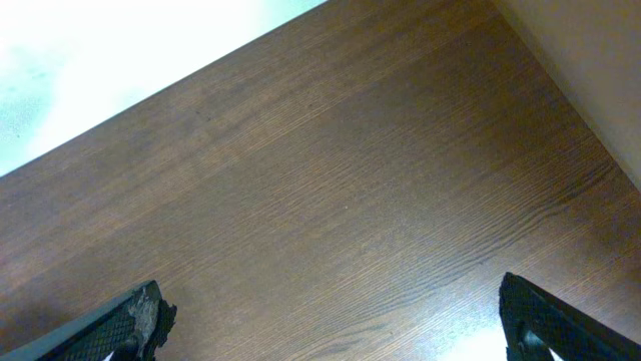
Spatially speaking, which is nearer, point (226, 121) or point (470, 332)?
point (470, 332)

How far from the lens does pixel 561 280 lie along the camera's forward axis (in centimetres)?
40.1

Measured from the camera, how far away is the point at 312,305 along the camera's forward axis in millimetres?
401

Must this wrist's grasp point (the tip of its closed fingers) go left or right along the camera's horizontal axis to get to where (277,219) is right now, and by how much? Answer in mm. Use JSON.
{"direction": "left", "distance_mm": 51}

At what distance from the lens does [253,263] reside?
412 millimetres

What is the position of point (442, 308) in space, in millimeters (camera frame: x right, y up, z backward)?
(153, -158, -397)

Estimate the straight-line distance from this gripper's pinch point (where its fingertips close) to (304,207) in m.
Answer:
0.330

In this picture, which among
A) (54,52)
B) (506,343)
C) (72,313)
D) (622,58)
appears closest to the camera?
(506,343)

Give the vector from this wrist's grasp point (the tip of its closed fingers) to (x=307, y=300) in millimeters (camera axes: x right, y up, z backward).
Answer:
(-12, -115, -308)

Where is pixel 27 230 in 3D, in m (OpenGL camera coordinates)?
(-0.384, -0.067, -0.426)

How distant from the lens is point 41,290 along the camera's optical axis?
41.1 cm

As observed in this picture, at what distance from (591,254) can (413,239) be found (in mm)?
225

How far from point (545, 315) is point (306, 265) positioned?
353 millimetres

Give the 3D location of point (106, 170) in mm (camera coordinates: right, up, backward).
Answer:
(-287, 12, -439)

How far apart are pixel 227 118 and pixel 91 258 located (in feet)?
0.830

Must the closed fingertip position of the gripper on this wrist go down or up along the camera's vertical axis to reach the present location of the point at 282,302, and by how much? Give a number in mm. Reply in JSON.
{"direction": "down", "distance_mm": 117}

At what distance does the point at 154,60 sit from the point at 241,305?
32.6 cm

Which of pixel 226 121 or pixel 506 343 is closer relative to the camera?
pixel 506 343

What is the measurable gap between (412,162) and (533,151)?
16.4cm

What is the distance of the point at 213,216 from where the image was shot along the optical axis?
16.70 inches

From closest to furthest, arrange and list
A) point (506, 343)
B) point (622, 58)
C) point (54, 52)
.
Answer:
point (506, 343), point (54, 52), point (622, 58)

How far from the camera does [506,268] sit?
1.328ft

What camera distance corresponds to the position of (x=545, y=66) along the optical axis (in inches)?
17.83

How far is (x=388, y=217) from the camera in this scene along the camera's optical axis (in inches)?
16.51

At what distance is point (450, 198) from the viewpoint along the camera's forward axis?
1.386ft

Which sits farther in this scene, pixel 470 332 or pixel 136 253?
pixel 136 253

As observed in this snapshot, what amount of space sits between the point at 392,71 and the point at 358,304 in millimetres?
316
